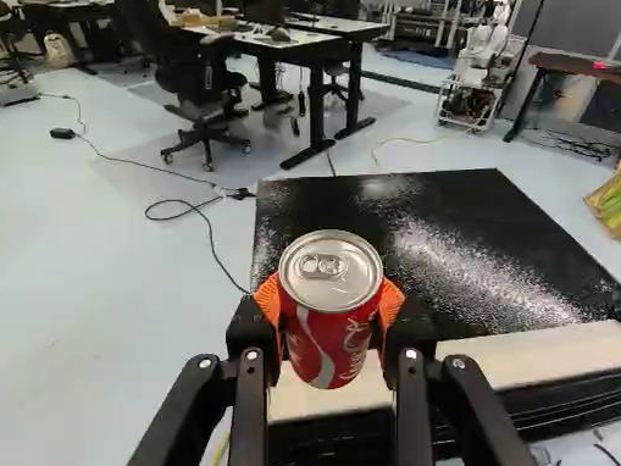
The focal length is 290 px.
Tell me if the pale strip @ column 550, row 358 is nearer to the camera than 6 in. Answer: No.
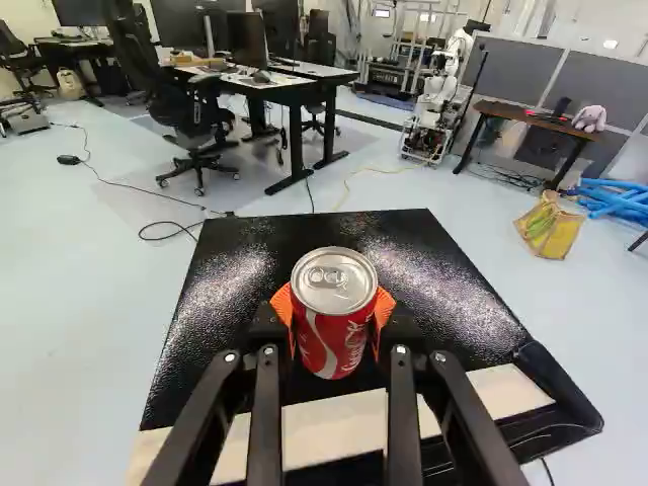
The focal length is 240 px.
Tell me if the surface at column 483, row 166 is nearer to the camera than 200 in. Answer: Yes.
